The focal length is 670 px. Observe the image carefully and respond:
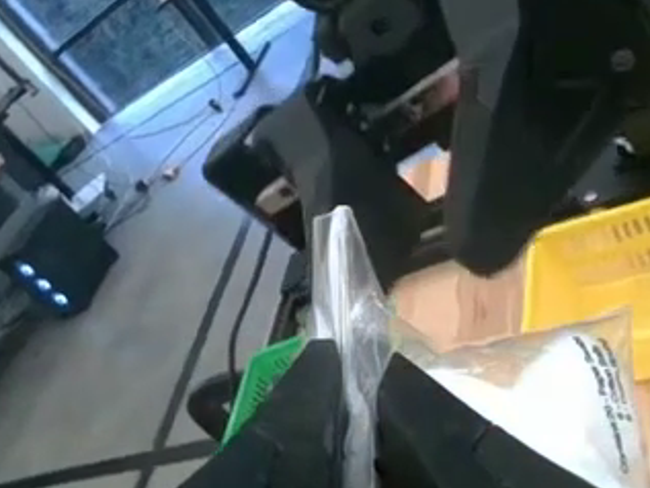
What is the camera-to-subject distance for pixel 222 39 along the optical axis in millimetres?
4607

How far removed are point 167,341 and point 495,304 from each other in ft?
7.780

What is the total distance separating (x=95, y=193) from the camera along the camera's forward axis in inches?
168.87

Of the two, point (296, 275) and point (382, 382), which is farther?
point (296, 275)

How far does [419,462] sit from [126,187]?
4677 mm

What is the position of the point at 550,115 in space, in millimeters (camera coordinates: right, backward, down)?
(51, -154, -29)

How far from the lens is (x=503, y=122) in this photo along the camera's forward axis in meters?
0.141

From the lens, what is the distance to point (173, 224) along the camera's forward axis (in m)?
3.634

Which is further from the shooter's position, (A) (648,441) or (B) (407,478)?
(A) (648,441)

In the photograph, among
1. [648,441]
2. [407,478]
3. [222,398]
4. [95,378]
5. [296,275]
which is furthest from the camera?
[95,378]

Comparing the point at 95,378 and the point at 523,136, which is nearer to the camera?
the point at 523,136

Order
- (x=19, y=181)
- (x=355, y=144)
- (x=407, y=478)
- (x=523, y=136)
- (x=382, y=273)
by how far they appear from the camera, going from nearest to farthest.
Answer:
(x=407, y=478), (x=523, y=136), (x=382, y=273), (x=355, y=144), (x=19, y=181)

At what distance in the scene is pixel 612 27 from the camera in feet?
0.510

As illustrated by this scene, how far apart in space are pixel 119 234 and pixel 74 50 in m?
1.841

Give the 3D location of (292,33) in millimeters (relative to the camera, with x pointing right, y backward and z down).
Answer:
(-228, -4528, -1429)

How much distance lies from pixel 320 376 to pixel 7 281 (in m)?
4.063

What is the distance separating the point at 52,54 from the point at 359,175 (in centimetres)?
552.1

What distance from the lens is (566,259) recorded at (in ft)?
1.586

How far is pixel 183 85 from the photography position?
508.5 cm

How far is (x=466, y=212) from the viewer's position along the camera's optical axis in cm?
13.2

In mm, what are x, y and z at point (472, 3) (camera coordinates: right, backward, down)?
(34, -155, -55)

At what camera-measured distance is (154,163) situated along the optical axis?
14.808 ft

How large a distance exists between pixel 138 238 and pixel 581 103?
382.6 cm
